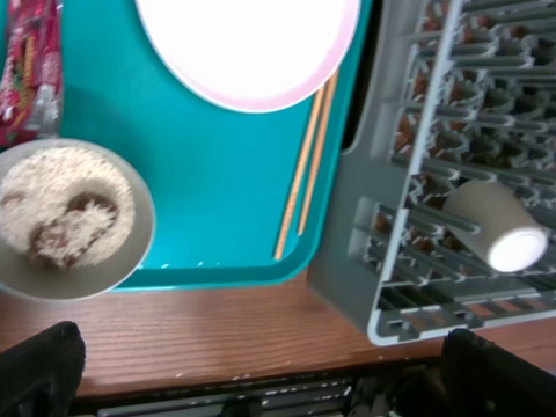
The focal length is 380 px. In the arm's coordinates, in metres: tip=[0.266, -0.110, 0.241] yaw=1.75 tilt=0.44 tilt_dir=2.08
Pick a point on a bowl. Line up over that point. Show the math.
Bowl: at (33, 282)
Going straight down, the gripper lands at: (141, 162)
Gap right in the image: about -0.087 m
Gap up in the image: about -0.075 m
Image right, in the arm's axes = (cos(yaw), sin(yaw)) = (cos(1.75), sin(1.75)) = (-0.178, 0.984)
Image up, in the arm's axes = (-sin(yaw), cos(yaw)) = (-0.984, -0.178)
Move = gap right * image right + gap up * image up = -0.087 * (-0.178, 0.984) + (-0.075) * (-0.984, -0.178) = (0.089, -0.072) m
Target = tip + move = (0.266, -0.110) + (0.089, -0.072) = (0.355, -0.182) m
Length of the move = sqrt(0.089^2 + (-0.072)^2) = 0.114 m
Lined up before moving (within 0.02 m)? 0.114 >= 0.02, so no
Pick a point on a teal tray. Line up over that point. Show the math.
Teal tray: at (212, 155)
Going straight down, the gripper lands at: (141, 162)
Gap right in the image: about 0.061 m
Gap up in the image: about 0.002 m
Image right, in the arm's axes = (cos(yaw), sin(yaw)) = (cos(1.75), sin(1.75)) = (-0.178, 0.984)
Image up, in the arm's axes = (-sin(yaw), cos(yaw)) = (-0.984, -0.178)
Move = gap right * image right + gap up * image up = 0.061 * (-0.178, 0.984) + 0.002 * (-0.984, -0.178) = (-0.013, 0.060) m
Target = tip + move = (0.266, -0.110) + (-0.013, 0.060) = (0.253, -0.050) m
Length of the move = sqrt((-0.013)^2 + 0.060^2) = 0.061 m
Lined up before moving (within 0.02 m)? 0.061 >= 0.02, so no
